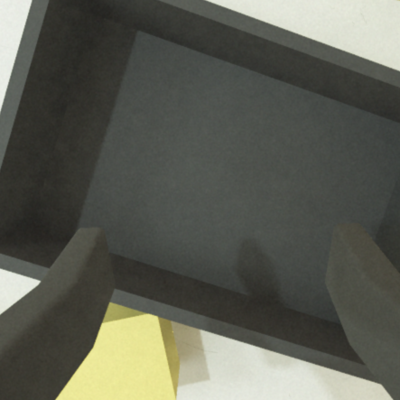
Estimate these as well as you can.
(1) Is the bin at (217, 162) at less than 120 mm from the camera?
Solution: No.
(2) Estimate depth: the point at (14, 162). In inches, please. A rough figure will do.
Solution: About 7 in.
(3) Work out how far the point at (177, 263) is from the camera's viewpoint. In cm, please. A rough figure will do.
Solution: The camera is 23 cm from the point at (177, 263).
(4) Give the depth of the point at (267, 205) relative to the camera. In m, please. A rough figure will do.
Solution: Estimated at 0.23 m.
